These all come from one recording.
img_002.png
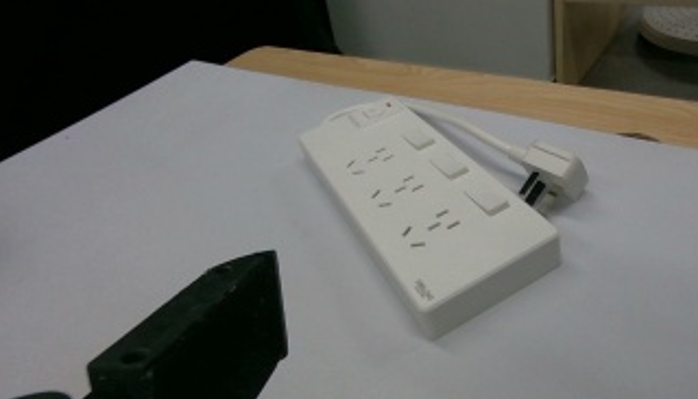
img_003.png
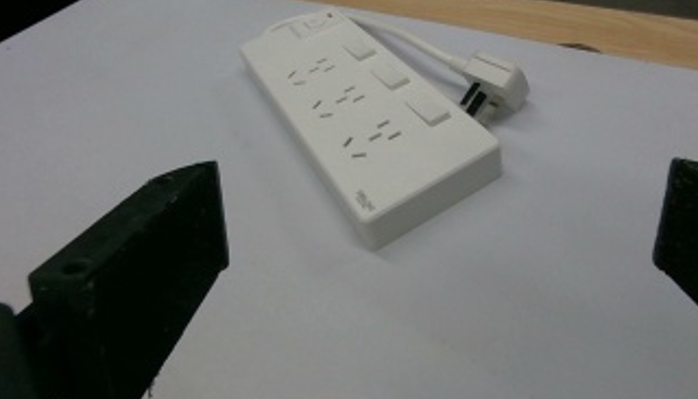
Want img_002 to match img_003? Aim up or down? down
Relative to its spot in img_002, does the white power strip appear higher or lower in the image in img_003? higher
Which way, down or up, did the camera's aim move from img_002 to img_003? down
